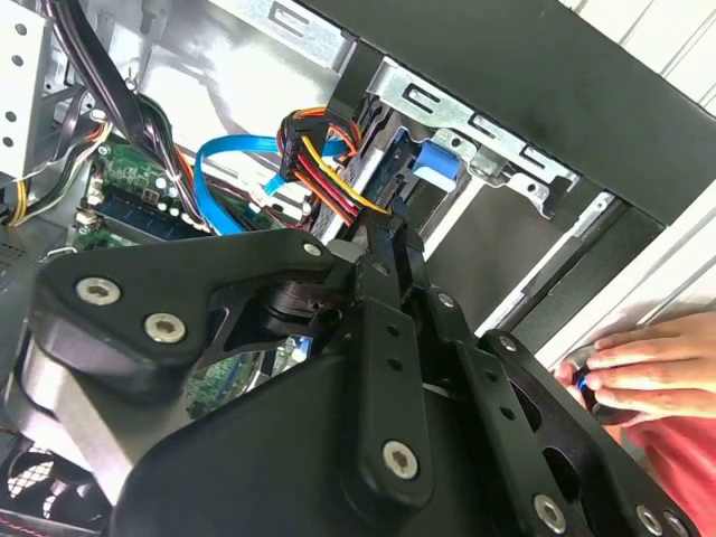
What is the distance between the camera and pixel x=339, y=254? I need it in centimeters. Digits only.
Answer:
12.9
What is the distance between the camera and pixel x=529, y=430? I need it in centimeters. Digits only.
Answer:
8.6
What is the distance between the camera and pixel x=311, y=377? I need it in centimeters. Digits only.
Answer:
8.2
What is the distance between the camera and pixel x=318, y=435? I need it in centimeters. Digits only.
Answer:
7.2
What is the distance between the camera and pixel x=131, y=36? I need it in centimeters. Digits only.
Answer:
23.2
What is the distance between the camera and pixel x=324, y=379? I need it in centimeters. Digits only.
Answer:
8.3
